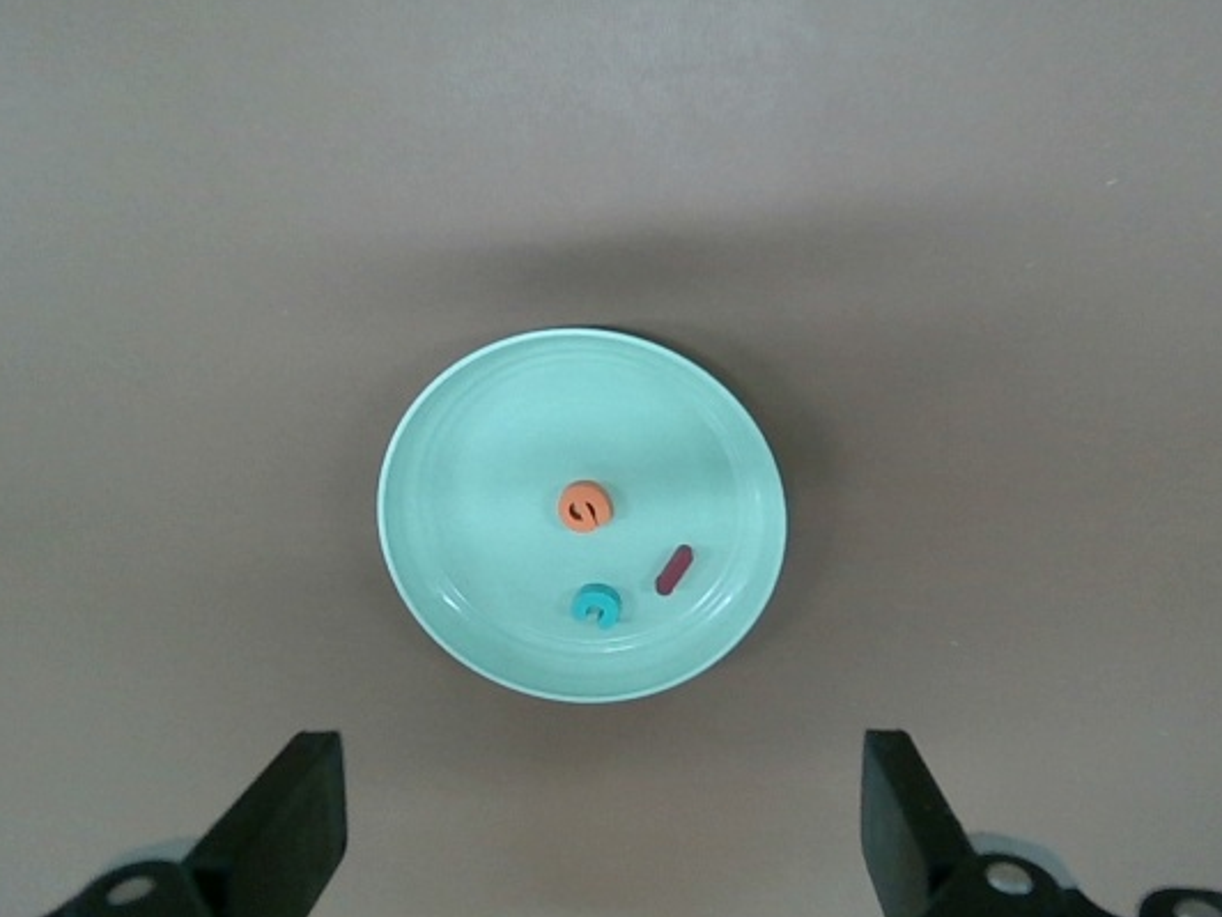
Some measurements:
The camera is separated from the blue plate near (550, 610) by 0.466 meters.
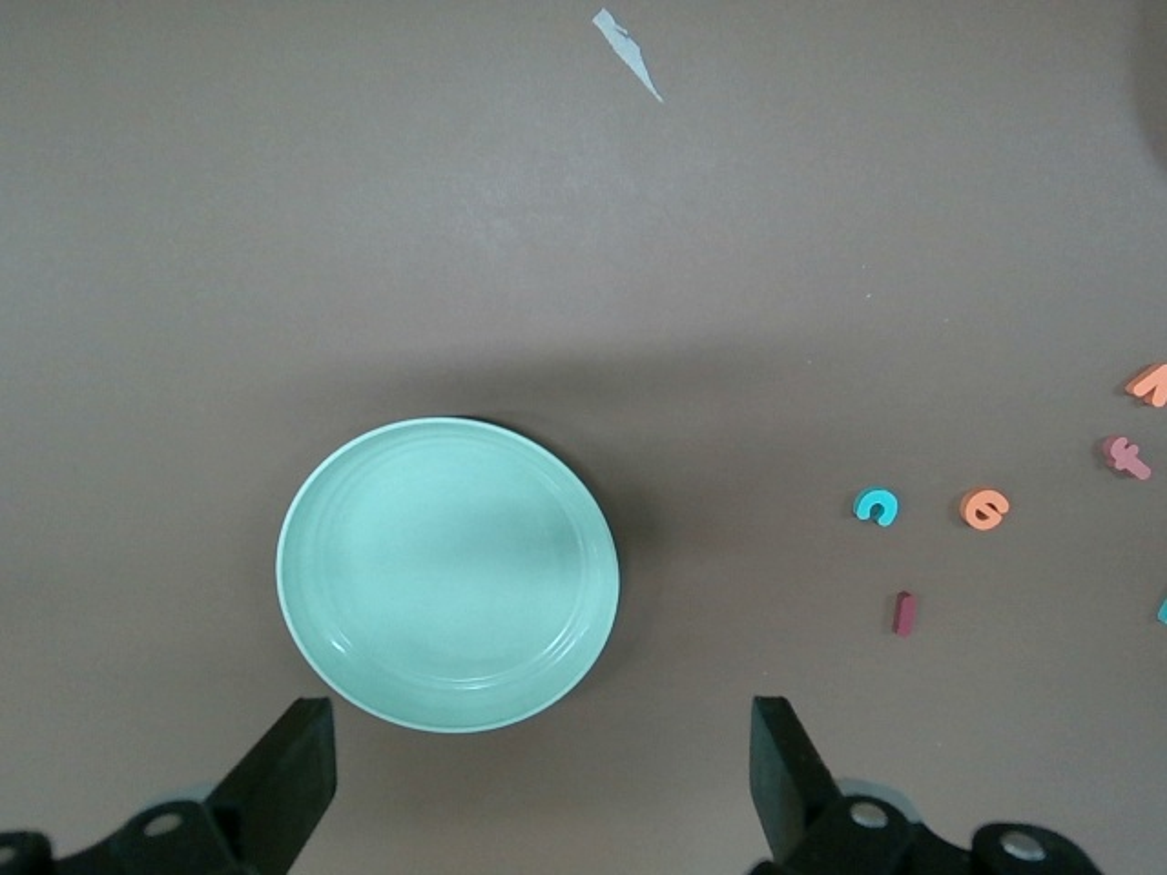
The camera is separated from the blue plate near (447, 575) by 0.430 meters.
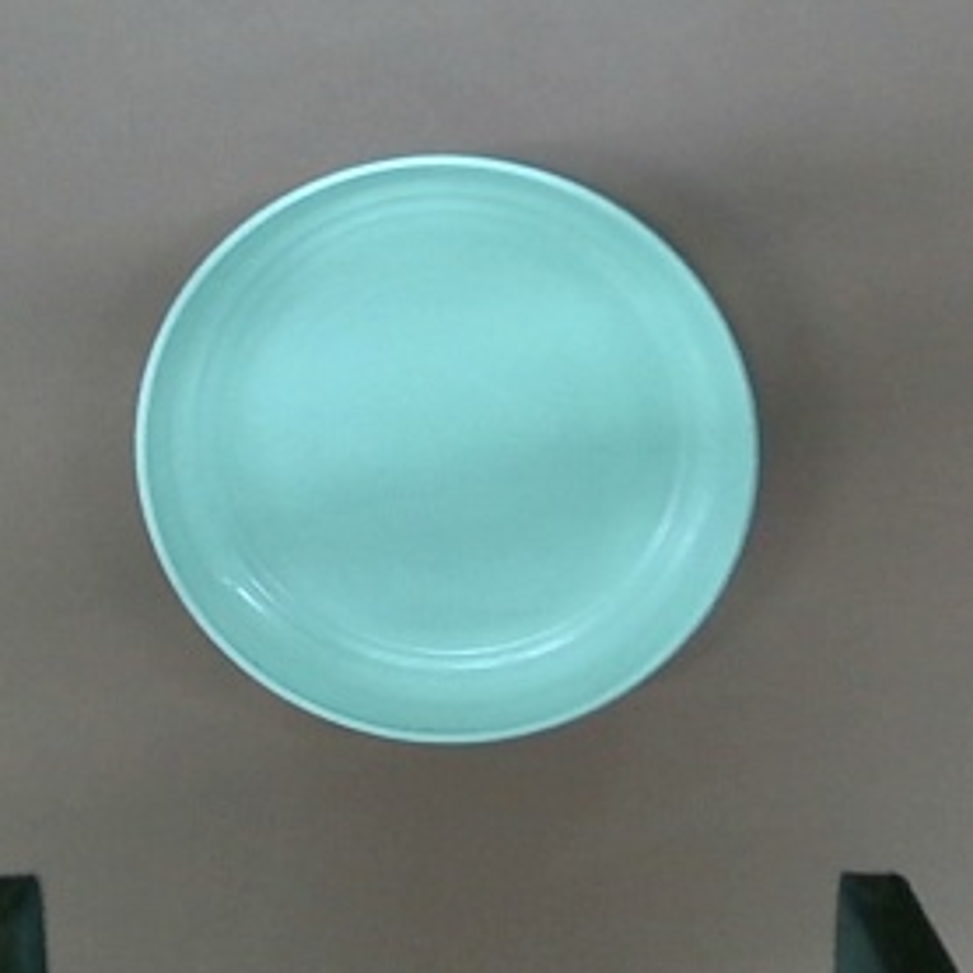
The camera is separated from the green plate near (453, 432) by 0.452 meters.
